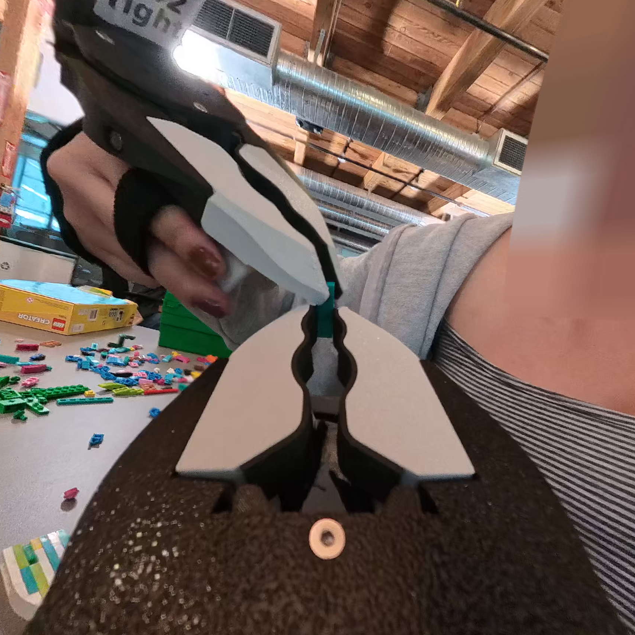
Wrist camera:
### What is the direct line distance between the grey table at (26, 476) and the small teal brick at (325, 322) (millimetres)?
232 mm

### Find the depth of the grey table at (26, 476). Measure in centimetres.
19.8 cm

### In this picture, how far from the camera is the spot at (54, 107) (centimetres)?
396.7 cm

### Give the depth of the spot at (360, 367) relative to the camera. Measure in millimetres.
90 mm

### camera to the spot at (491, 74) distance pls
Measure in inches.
109.6 in

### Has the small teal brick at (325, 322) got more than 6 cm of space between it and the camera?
Yes

